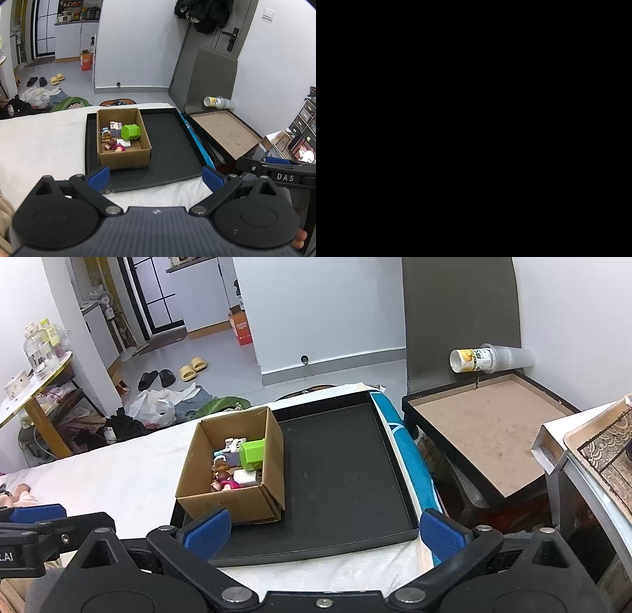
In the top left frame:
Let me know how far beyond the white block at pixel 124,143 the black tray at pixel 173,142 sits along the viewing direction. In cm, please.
Approximately 8.5 cm.
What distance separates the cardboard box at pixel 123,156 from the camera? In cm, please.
That's 40.7 cm.
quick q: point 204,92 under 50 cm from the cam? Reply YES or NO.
NO
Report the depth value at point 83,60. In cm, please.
Around 178.3 cm.
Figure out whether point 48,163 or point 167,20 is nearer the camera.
Looks like point 48,163.
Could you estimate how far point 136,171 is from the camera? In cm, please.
Around 47.2 cm.
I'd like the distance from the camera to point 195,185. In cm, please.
47.3 cm, roughly.
